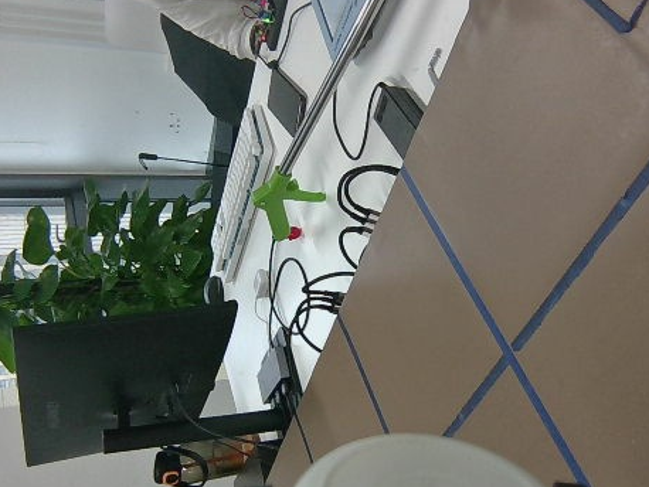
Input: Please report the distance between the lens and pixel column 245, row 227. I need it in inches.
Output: 55.5
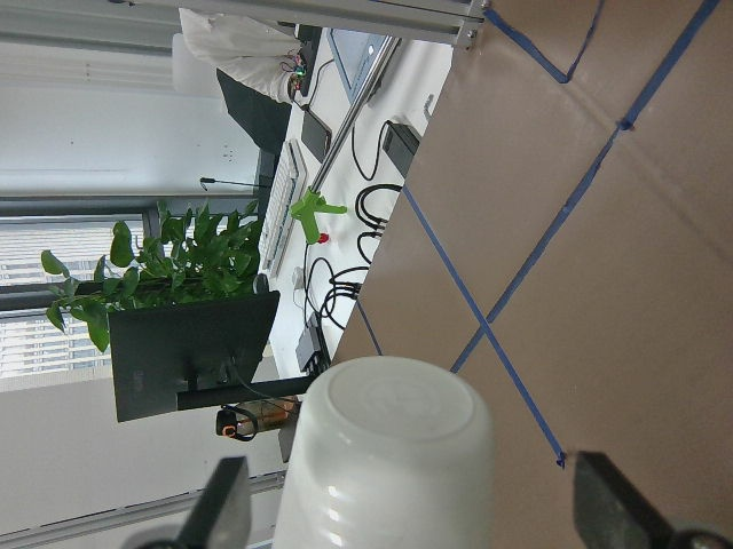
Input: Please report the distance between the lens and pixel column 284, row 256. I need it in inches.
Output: 58.6
